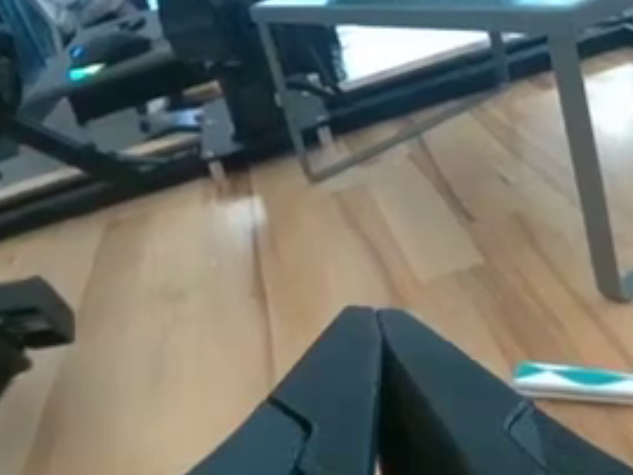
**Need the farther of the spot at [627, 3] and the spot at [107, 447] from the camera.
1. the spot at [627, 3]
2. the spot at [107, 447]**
2. the spot at [107, 447]

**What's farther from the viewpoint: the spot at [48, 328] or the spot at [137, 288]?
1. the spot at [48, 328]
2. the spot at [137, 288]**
2. the spot at [137, 288]

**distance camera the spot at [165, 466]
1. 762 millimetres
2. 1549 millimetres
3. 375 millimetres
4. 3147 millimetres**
3. 375 millimetres

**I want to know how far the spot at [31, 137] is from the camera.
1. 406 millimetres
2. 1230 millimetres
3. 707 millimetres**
3. 707 millimetres

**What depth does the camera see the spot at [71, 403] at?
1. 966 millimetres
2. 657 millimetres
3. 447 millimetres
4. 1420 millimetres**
3. 447 millimetres

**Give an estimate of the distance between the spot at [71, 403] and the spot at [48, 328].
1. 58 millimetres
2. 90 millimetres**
1. 58 millimetres

